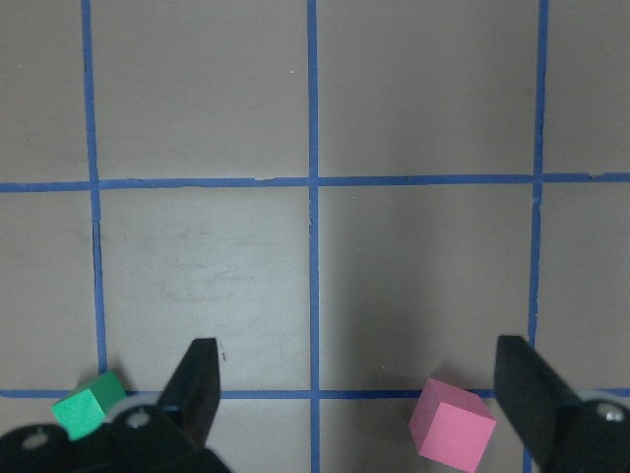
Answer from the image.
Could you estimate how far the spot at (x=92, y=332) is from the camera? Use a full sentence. Relative to the camera, the spot at (x=92, y=332) sits at a depth of 51.4 cm.
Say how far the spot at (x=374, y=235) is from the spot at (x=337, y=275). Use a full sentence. The estimated distance from the spot at (x=337, y=275) to the spot at (x=374, y=235) is 6.0 cm.
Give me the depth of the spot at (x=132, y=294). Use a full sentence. The estimated depth of the spot at (x=132, y=294) from the camera is 50.9 cm.
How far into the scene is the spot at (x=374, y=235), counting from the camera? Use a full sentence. Seen from the camera, the spot at (x=374, y=235) lies at a depth of 49.8 cm.
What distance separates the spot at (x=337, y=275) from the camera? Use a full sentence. As far as I can tell, the spot at (x=337, y=275) is 50.3 cm from the camera.
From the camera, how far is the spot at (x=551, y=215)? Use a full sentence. The camera is separated from the spot at (x=551, y=215) by 49.3 cm.
